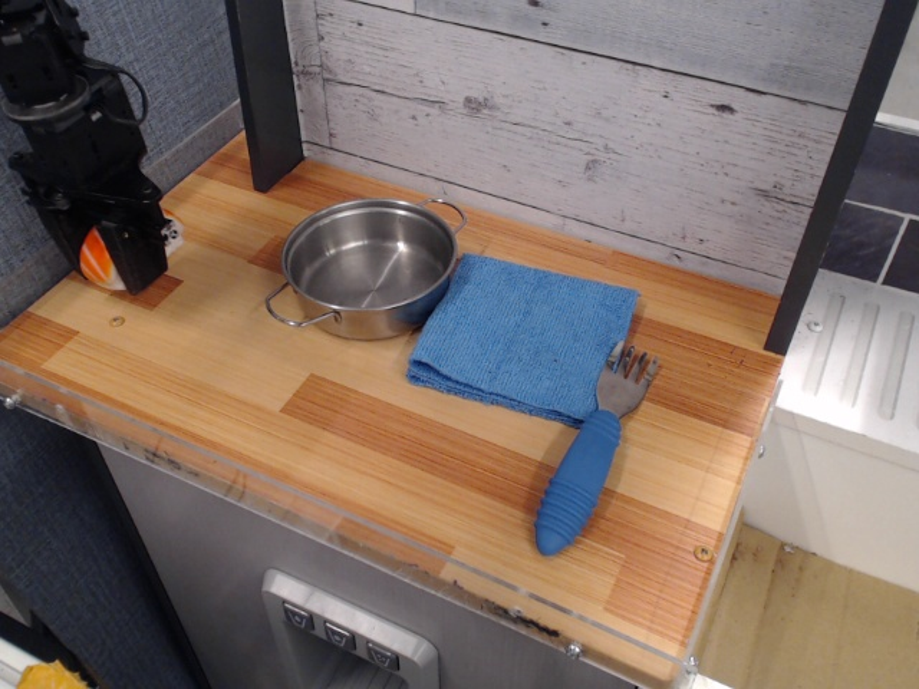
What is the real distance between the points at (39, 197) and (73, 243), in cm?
2.9
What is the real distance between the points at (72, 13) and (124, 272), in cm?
12.8
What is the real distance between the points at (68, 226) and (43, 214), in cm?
1.3
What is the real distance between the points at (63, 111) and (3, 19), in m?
0.046
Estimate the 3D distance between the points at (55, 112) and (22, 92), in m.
0.017
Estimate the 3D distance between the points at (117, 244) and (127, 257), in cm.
0.8
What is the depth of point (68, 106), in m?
0.404
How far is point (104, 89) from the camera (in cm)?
42.6
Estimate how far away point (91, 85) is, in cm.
41.9
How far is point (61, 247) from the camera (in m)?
0.475
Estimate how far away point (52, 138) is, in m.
0.414
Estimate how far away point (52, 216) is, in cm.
45.7
